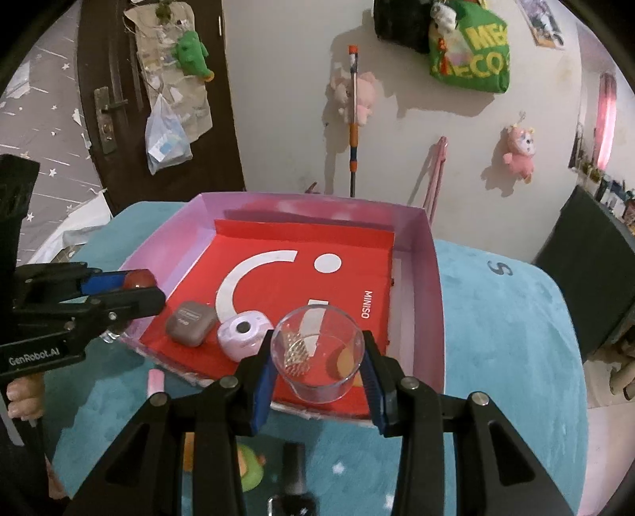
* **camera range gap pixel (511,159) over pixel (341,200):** 39.9 cm.
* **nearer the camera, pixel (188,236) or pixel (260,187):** Pixel (188,236).
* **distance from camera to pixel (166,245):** 26.9 cm.
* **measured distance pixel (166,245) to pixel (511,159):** 116.0 cm.
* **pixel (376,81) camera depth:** 75.8 cm.
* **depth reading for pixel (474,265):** 28.6 cm.
